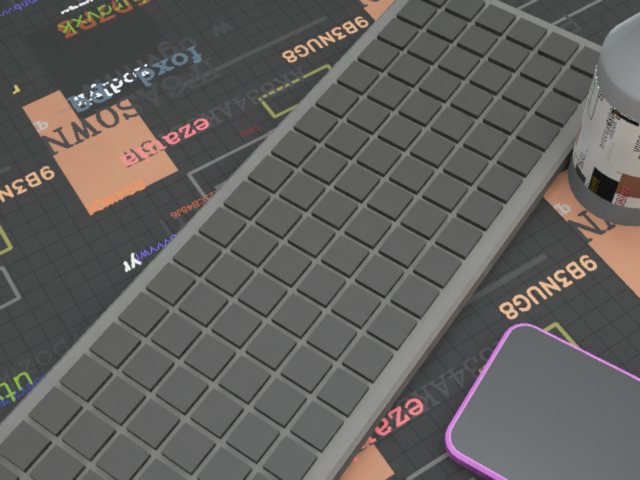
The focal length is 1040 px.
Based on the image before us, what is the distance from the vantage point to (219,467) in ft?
1.381

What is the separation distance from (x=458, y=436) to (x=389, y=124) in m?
0.165

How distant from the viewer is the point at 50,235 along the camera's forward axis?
50.8 cm

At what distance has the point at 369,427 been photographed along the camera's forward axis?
17.09 inches

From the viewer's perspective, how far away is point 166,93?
558 mm

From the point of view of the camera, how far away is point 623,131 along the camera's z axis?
452 millimetres

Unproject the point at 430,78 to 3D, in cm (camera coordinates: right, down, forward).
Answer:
(5.7, -8.3, 53.6)

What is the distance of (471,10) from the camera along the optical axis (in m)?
0.562

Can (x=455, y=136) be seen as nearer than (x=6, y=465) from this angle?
No

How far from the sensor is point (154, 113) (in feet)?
1.805

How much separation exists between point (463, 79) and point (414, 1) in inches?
2.38

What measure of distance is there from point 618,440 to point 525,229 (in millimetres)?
116

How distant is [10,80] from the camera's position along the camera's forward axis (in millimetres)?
566

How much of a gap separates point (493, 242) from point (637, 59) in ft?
0.344

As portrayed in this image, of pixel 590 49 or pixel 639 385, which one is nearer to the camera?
pixel 639 385

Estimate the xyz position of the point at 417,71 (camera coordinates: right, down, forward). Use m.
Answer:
(0.051, -0.087, 0.539)

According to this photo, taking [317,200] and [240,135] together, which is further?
[240,135]
